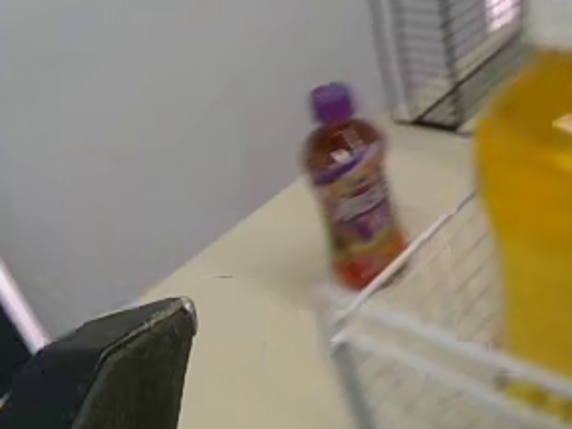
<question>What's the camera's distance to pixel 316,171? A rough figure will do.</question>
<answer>Roughly 21 inches</answer>
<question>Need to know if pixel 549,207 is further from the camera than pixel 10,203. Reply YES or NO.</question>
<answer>NO</answer>
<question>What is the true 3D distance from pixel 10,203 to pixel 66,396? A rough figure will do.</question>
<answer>Roughly 29 inches</answer>
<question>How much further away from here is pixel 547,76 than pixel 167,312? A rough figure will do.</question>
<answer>Roughly 4 inches</answer>
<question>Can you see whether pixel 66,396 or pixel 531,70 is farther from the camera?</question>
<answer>Pixel 531,70</answer>
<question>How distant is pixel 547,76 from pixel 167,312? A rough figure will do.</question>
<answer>Roughly 5 inches</answer>
